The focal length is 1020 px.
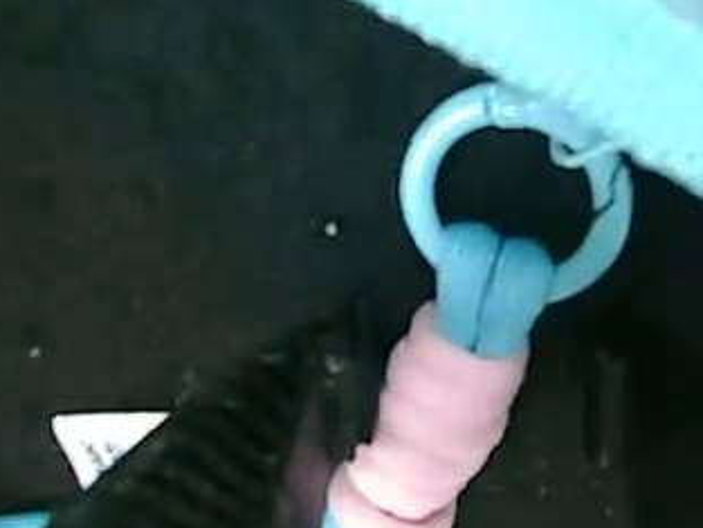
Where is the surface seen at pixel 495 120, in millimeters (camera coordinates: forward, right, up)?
(113, 16, 16)

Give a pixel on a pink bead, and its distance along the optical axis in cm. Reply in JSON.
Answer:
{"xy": [418, 441], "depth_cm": 12.5}

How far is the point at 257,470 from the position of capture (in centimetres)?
10.4

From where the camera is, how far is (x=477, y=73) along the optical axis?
0.112m

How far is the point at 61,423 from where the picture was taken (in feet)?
0.515

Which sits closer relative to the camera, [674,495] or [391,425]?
[674,495]

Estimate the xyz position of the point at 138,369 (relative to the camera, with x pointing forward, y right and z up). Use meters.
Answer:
(0.148, -0.030, -0.015)

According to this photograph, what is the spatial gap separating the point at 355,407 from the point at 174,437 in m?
0.026

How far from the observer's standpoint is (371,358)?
13.1cm

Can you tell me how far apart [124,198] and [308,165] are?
2.5 centimetres

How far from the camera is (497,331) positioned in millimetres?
119

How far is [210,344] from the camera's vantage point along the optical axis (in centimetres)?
14.2

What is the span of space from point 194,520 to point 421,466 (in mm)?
37

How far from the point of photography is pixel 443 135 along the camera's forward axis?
0.115 m

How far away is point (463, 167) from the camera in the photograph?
119mm

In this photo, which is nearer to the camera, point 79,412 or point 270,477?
point 270,477

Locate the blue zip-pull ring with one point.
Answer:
[517, 187]

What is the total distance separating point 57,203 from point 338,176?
0.037 metres
